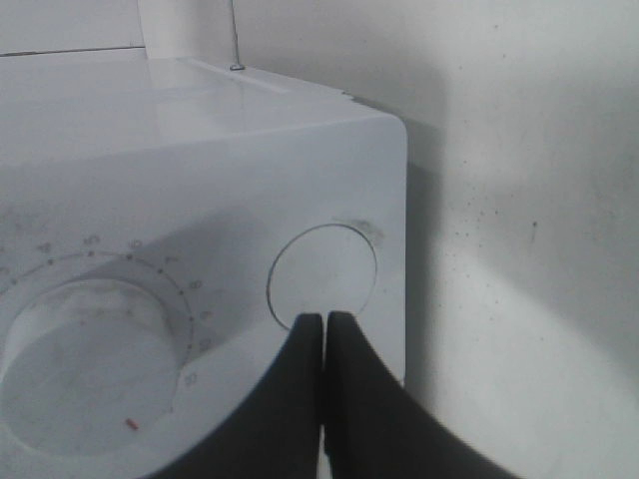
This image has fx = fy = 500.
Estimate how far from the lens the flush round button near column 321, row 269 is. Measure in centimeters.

14.5

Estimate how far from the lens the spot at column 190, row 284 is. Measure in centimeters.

13.0

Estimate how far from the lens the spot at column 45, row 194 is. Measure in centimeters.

11.0

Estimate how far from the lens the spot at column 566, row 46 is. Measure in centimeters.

11.1

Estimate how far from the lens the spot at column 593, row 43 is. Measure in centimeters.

10.5

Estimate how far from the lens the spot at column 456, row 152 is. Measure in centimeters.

15.2

